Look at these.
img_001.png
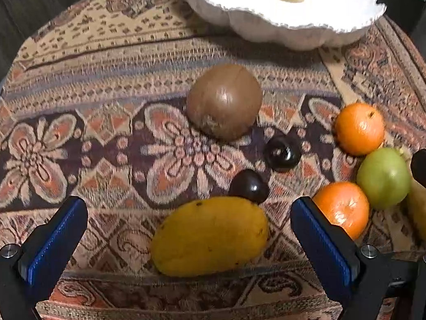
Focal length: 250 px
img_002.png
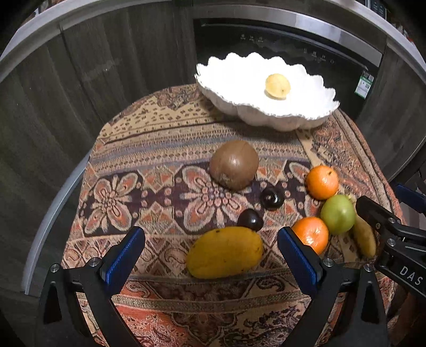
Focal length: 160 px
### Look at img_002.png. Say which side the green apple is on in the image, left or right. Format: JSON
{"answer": "right"}

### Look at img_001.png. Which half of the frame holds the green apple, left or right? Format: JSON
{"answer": "right"}

